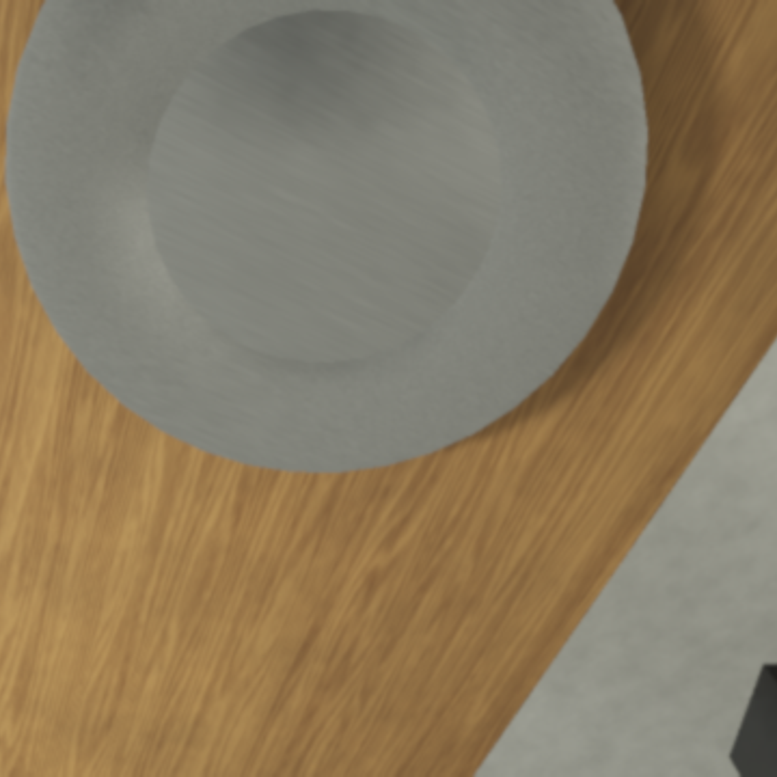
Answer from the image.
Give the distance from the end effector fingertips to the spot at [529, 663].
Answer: 42.4cm
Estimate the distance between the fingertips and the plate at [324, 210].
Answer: 26.9cm
